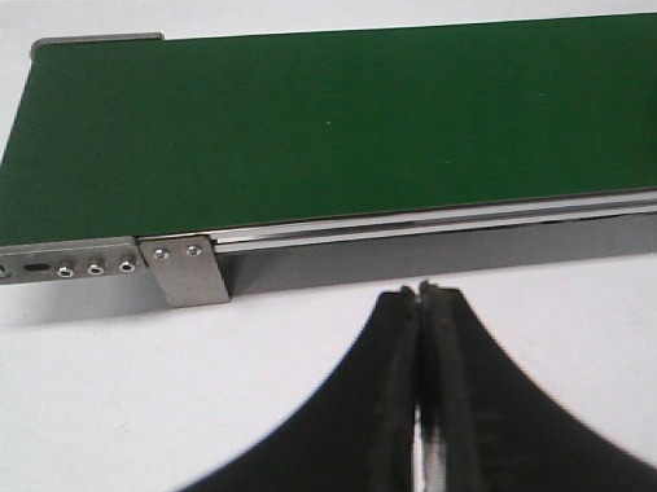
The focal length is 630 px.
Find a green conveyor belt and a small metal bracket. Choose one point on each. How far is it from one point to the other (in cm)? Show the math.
Green conveyor belt: at (143, 136), depth ≈ 35.7 cm
Small metal bracket: at (183, 266), depth ≈ 33.6 cm
Gap in the image plane ≈ 7.6 cm
Depth gap = 35.7 − 33.6 = 2.1 cm
Distance = √(gap in the image plane² + depth gap²) = √(7.6² + 2.1²) = 7.9 cm
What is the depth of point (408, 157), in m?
0.357
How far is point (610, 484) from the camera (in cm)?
6.1
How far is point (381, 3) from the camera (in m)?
0.556
